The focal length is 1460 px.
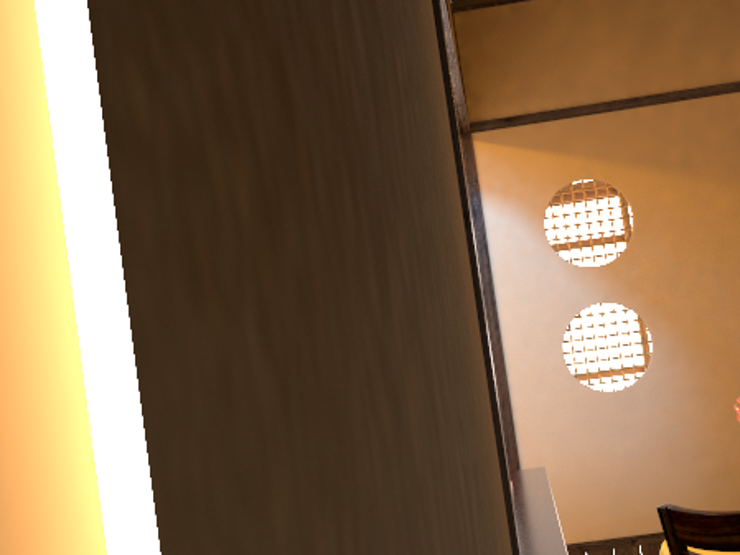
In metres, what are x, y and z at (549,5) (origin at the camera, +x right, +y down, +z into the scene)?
(0.86, -1.30, 7.00)

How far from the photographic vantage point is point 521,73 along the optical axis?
23.0 ft

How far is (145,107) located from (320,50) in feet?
1.12

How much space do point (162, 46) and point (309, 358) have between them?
16 cm

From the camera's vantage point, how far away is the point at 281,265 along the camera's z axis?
408mm

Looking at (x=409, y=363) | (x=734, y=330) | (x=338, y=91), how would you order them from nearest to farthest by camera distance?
(x=338, y=91) → (x=409, y=363) → (x=734, y=330)

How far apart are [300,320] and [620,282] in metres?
6.61

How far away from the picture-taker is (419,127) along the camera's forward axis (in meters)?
1.49

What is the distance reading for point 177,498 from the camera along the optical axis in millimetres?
251

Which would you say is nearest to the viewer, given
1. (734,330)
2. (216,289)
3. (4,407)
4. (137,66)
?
(137,66)

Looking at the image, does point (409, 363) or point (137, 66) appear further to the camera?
point (409, 363)

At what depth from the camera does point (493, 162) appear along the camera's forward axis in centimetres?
700

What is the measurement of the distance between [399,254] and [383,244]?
4.7 inches

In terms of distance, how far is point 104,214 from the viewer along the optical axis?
3.27 m

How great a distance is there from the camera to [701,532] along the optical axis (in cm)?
380

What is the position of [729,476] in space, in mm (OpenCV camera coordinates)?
(1683, 934, 6852)

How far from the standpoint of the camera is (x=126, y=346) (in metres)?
3.25

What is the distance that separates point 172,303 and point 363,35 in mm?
621

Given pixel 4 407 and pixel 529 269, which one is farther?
pixel 529 269

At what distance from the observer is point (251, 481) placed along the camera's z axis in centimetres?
32

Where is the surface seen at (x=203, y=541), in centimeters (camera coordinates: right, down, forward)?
(-3, 5, 27)

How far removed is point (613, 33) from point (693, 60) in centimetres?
39

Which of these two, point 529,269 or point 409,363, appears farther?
point 529,269
